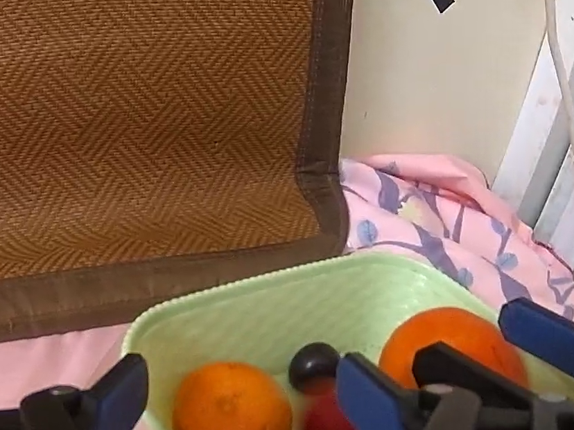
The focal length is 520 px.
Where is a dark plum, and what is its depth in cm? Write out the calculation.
Pixel: (310, 368)
Edges: (305, 395), (321, 342)
Span in the image = √((321 − 305)² + (395 − 342)²) = 55 px
Actual span ≈ 2.6 cm
Distance = focal length × actual span / span in the image = 520 × 2.6 / 55 = 24.6 cm
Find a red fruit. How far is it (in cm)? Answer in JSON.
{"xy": [325, 424], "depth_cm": 20.7}
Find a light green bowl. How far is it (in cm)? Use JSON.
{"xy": [238, 315], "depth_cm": 22.9}
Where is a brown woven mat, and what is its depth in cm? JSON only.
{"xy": [59, 46], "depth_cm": 25.7}
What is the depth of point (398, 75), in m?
0.392
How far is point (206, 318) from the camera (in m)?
0.219
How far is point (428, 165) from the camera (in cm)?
41.8
